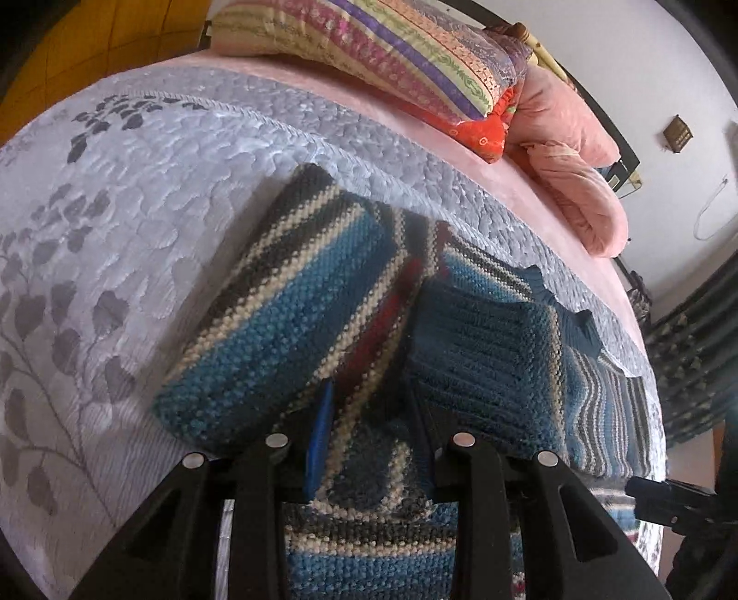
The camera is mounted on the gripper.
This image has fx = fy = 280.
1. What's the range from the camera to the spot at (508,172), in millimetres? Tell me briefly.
Relative to the camera, the spot at (508,172) sits at a depth of 557 millimetres.
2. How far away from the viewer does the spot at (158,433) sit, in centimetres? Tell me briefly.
Measured from the camera, the spot at (158,433) is 8.1 centimetres away.
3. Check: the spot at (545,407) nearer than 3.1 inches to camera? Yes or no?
no
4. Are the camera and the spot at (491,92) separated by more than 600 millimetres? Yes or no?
no
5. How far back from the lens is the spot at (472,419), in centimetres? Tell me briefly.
From where the picture was taken, the spot at (472,419) is about 11.5 centimetres away.
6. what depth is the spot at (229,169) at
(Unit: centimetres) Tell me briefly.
The estimated depth of the spot at (229,169) from the camera is 16.2 centimetres.
